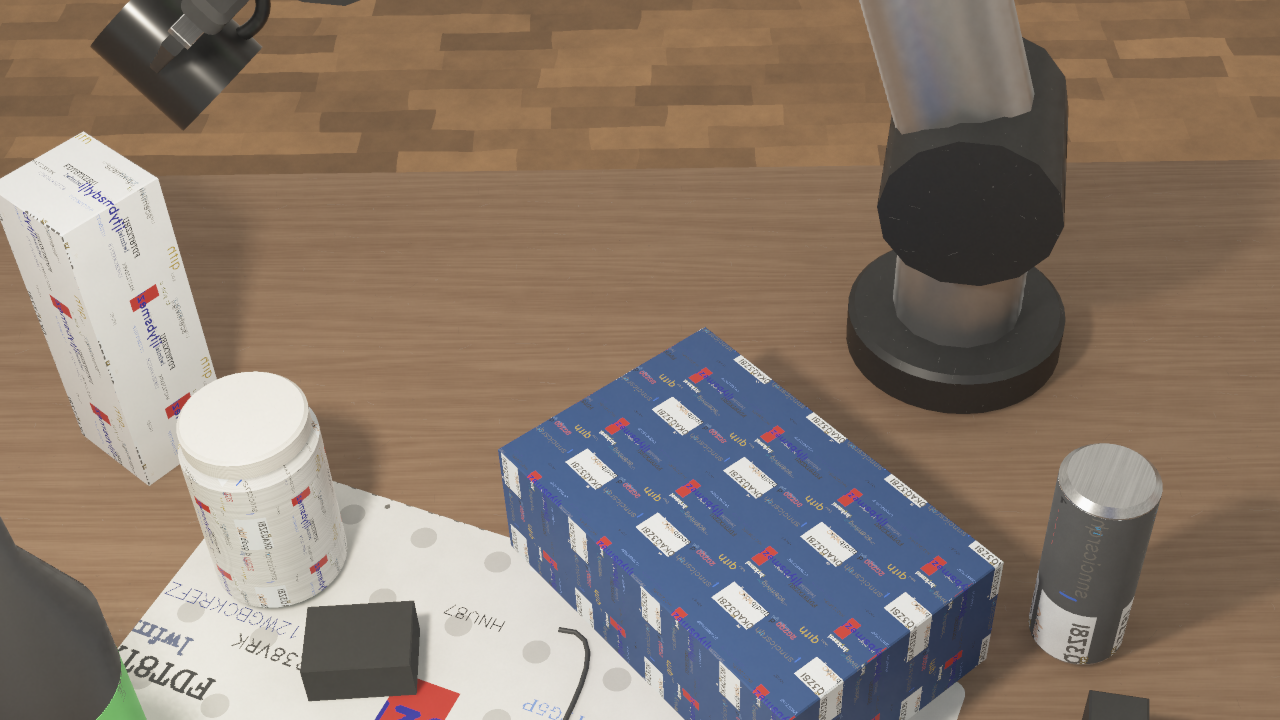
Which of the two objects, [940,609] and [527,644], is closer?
[940,609]

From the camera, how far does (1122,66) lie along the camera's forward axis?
9.179 ft

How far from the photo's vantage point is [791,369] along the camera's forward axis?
1138 millimetres

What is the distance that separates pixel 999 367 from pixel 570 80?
6.018ft

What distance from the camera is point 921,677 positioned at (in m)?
0.916

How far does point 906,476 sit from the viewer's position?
41.98 inches

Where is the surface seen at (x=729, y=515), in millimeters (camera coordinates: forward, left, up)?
(932, -49, -85)

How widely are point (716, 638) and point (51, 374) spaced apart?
542 mm

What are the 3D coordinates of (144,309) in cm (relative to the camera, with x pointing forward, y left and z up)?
(101.0, 29.4, 3.0)

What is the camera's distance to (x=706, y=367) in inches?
40.00

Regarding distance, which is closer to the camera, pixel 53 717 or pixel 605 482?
pixel 53 717

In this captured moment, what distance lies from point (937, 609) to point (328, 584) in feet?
1.193

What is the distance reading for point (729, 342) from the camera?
1159 mm

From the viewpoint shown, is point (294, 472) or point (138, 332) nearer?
point (294, 472)

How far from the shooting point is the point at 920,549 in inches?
35.85

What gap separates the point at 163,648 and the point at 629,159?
176.1 centimetres

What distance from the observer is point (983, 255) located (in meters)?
1.019

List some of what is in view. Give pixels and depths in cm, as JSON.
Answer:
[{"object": "box", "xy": [360, 651], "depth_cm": 94.8}, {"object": "jar", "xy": [261, 488], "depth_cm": 93.1}]
